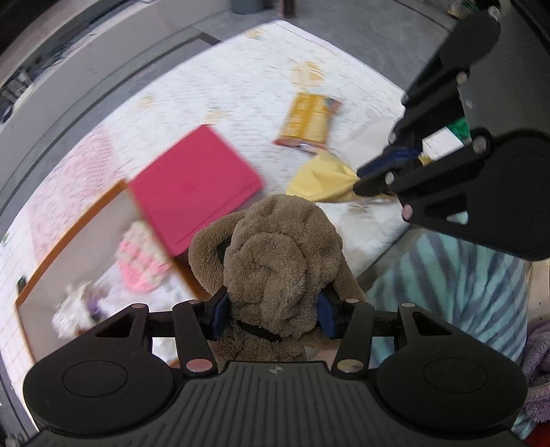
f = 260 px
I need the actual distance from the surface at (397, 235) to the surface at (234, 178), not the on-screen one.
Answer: The distance is about 236 mm.
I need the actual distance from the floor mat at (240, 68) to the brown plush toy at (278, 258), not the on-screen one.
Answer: The distance is about 490 mm.
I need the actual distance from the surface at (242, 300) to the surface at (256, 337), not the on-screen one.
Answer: The distance is about 24 mm.
